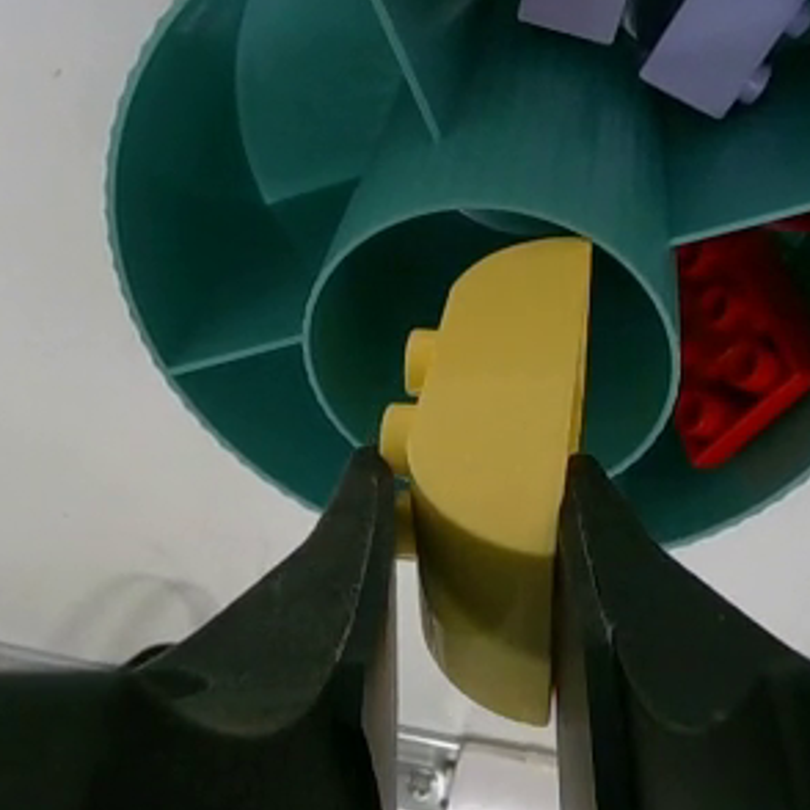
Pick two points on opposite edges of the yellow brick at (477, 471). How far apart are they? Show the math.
Physical size: about 5.9 cm
Edge pixels: (459, 689), (496, 253)
Size in pixels = sqrt((496 - 459)^2 + (689 - 253)^2) = 438 px
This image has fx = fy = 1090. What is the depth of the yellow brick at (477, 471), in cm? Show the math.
Distance from the camera = focal length * physical size / size in pixels = 1090 * 5.9 / 438 = 14.7 cm
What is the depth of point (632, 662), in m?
0.076
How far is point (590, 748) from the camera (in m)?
0.075
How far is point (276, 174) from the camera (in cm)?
26.7
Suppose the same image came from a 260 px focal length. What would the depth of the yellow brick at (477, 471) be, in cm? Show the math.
Distance from the camera = focal length * physical size / size in pixels = 260 * 5.9 / 438 = 3.5 cm
